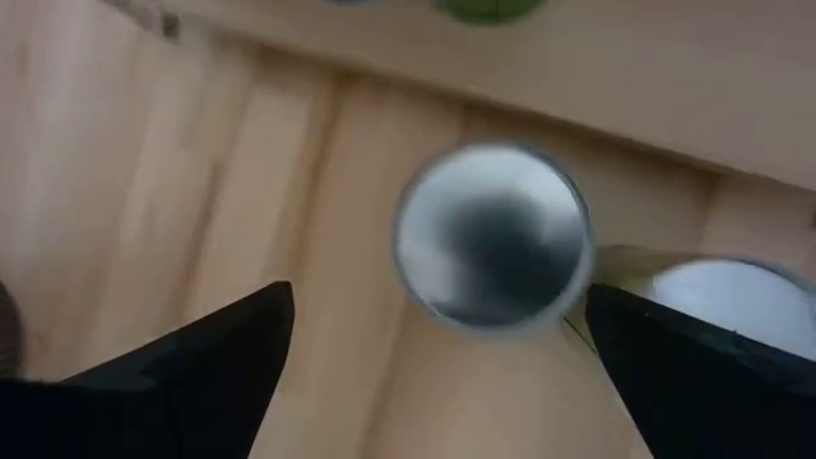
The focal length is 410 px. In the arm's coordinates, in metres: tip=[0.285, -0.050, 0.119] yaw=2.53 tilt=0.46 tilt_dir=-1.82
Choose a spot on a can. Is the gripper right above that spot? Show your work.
Can: pixel (491, 235)
Where the gripper would land: (456, 296)
Offset right in the image ≈ 0.012 m
Offset up in the image ≈ 0.021 m
Image right, in the arm's axes = (cos(yaw), sin(yaw)) = (cos(2.53), sin(2.53)) = (-0.819, 0.574)
Image up, in the arm's axes = (-sin(yaw), cos(yaw)) = (-0.574, -0.819)
Move = offset right × image right + offset up × image up = 0.012 × (-0.819, 0.574) + 0.021 × (-0.574, -0.819) = (-0.022, -0.010) m
Target = tip + move = (0.285, -0.050) + (-0.022, -0.010) = (0.263, -0.060) m
Length of the move = √((-0.022)² + (-0.010)²) = 0.024 m
Lined up (within 0.02 m)? 0.024 ≥ 0.02, so no
